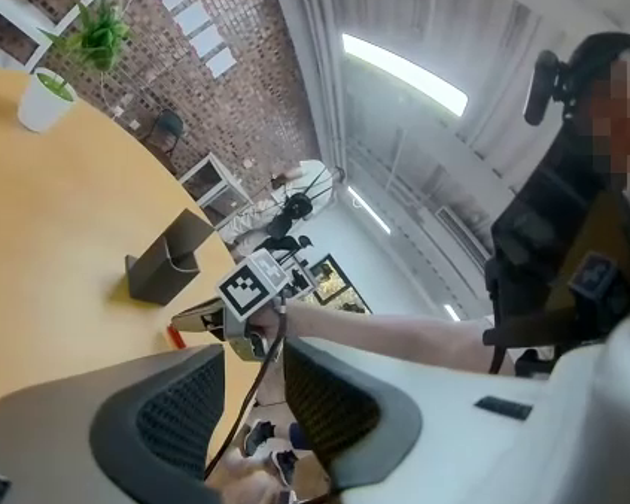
In terms of depth, which comes first from the camera: the surface at x=222, y=123 or the surface at x=276, y=161? Use a full sentence.

In the comparison between the surface at x=222, y=123 and the surface at x=276, y=161, the closer to the camera is the surface at x=222, y=123.

How far does the surface at x=122, y=221 lie from the point of view of this shot? Tell me briefly.

The surface at x=122, y=221 sits 0.35m from the camera.

Tell me the distance from the viewpoint to the surface at x=367, y=145. Use a full sentence.

The picture puts the surface at x=367, y=145 at a depth of 3.71m.

Which is nearer to the camera, would you say: the surface at x=455, y=209 or the surface at x=137, y=45? Use a full sentence.

In the comparison between the surface at x=455, y=209 and the surface at x=137, y=45, the closer to the camera is the surface at x=137, y=45.

quick q: the surface at x=253, y=108 under 2m from the cam? Reply YES or NO.

NO

Estimate how far the surface at x=222, y=123 lies from the surface at x=367, y=145 in the physical scene. Use a full sentence.

The estimated distance from the surface at x=222, y=123 to the surface at x=367, y=145 is 2.44m.

